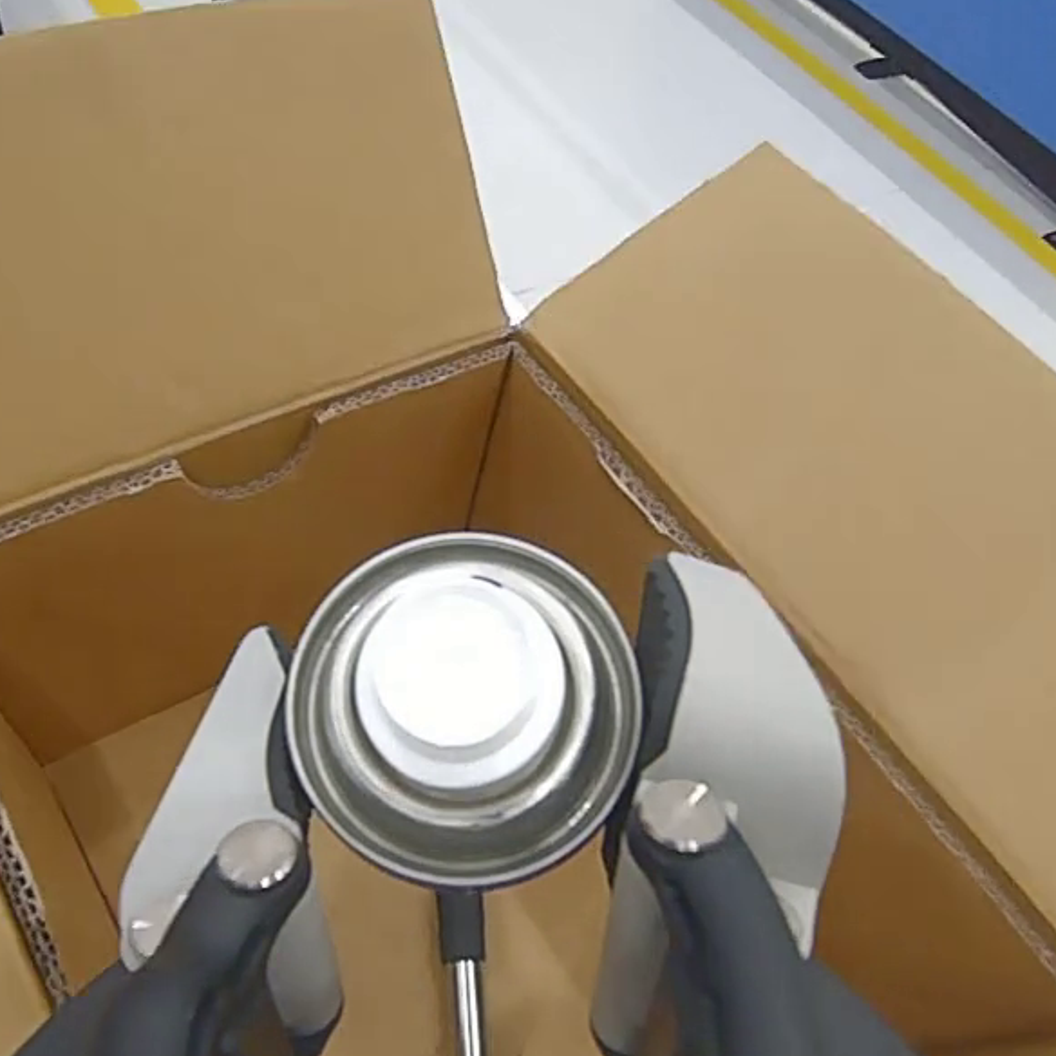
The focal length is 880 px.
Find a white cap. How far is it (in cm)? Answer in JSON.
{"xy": [462, 680], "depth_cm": 9.6}
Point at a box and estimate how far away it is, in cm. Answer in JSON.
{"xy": [140, 330], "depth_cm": 26.5}
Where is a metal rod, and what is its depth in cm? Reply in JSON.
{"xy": [462, 971], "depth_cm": 34.3}
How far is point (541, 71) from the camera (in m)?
1.90
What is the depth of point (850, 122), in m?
2.02
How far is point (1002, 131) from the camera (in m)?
1.96
